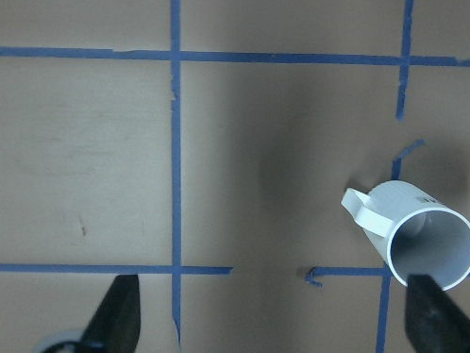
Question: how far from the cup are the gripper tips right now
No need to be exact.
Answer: Roughly 15 in.

